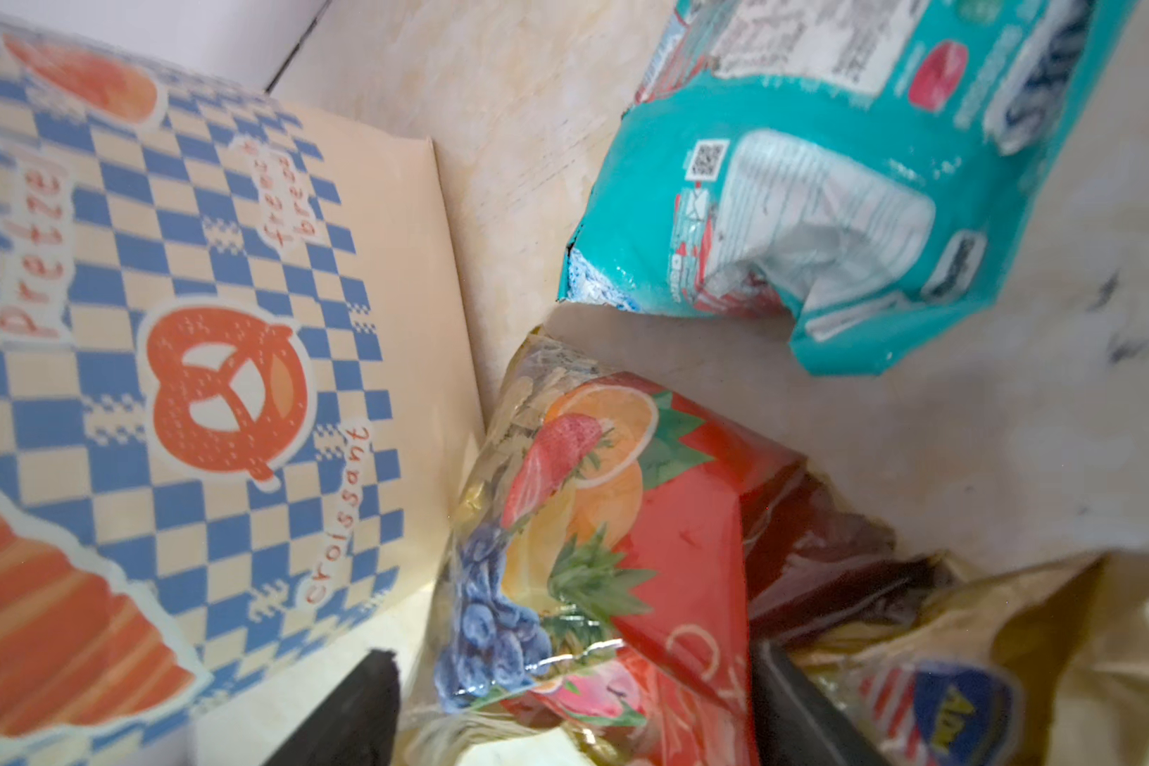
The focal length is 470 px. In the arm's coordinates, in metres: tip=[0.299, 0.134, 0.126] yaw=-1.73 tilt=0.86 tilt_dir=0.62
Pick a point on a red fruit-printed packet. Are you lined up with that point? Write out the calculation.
Red fruit-printed packet: at (633, 519)
Where the gripper would land if lowered straight down: (601, 659)
Gap right in the picture ~ 0.005 m
Gap up in the picture ~ 0.027 m
Picture right, in the arm's axes = (cos(yaw), sin(yaw)) = (cos(-1.73), sin(-1.73)) = (-0.159, -0.987)
Picture up, in the arm's axes = (-sin(yaw), cos(yaw)) = (0.987, -0.159)
Move = gap right * picture right + gap up * picture up = 0.005 * (-0.159, -0.987) + 0.027 * (0.987, -0.159) = (0.026, -0.009) m
Target = tip + move = (0.299, 0.134) + (0.026, -0.009) = (0.325, 0.125) m
Distance to move = sqrt(0.026**2 + (-0.009)**2) = 0.028 m
Lined up (within 0.02 m)? 0.028 >= 0.02, so no
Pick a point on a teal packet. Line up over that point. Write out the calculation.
Teal packet: at (839, 141)
Where the gripper would land if lowered straight down: (601, 659)
Gap right in the picture ~ 0.040 m
Gap up in the picture ~ 0.128 m
Picture right, in the arm's axes = (cos(yaw), sin(yaw)) = (cos(-1.73), sin(-1.73)) = (-0.159, -0.987)
Picture up, in the arm's axes = (-sin(yaw), cos(yaw)) = (0.987, -0.159)
Move = gap right * picture right + gap up * picture up = 0.040 * (-0.159, -0.987) + 0.128 * (0.987, -0.159) = (0.120, -0.060) m
Target = tip + move = (0.299, 0.134) + (0.120, -0.060) = (0.419, 0.074) m
Distance to move = sqrt(0.120**2 + (-0.060)**2) = 0.134 m
Lined up before moving (within 0.02 m)? 0.134 >= 0.02, so no
